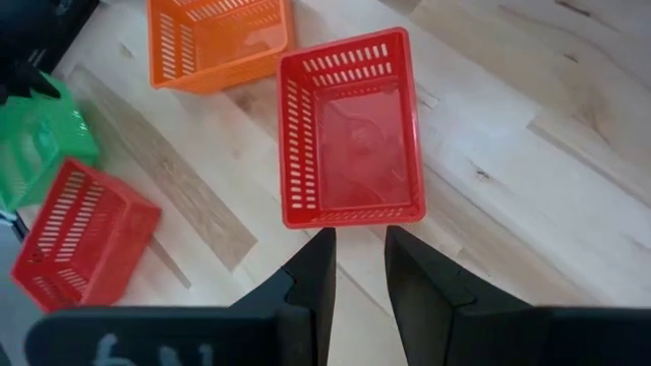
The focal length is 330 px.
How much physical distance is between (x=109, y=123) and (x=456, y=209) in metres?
0.448

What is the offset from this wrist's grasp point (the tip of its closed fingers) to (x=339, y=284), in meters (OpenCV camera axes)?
(0.001, 0.079, 0.211)

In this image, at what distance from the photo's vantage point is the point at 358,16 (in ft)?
1.129

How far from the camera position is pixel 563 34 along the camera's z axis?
0.283 m

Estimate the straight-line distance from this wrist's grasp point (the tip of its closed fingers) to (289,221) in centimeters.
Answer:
16.8

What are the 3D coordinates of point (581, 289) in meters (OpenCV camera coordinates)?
(0.204, 0.084, 0.260)

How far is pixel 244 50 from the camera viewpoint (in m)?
0.383

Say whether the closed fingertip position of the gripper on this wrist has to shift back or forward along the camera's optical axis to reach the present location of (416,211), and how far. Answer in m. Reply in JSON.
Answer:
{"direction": "forward", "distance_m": 0.141}

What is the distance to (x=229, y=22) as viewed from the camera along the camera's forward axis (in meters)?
0.394

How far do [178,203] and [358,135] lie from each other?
0.749 feet

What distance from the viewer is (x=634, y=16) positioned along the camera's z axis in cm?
26.9

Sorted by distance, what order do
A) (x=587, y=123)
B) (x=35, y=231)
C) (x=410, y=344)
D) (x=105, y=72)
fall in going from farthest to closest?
(x=105, y=72) → (x=35, y=231) → (x=587, y=123) → (x=410, y=344)

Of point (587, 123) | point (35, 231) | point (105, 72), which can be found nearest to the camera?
point (587, 123)

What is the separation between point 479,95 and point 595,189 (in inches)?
4.80

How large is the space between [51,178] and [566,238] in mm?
551

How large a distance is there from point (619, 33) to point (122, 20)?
57.1 cm

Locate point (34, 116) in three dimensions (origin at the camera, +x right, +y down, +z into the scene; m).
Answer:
(-0.390, -0.091, 0.432)

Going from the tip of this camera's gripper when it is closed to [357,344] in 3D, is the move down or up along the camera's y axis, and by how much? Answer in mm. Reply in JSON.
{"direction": "down", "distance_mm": 132}

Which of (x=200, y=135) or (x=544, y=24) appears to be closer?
(x=544, y=24)

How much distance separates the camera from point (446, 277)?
2.72 inches

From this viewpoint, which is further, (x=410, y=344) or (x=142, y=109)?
(x=142, y=109)

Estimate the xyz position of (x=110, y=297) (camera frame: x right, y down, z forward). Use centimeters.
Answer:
(-25.2, 13.1, 37.7)

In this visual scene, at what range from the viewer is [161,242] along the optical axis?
39.0cm

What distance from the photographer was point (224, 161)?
0.375m

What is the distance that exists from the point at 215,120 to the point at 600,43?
0.382 metres

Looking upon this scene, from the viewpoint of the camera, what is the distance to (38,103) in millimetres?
382

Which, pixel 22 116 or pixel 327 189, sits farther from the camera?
pixel 22 116
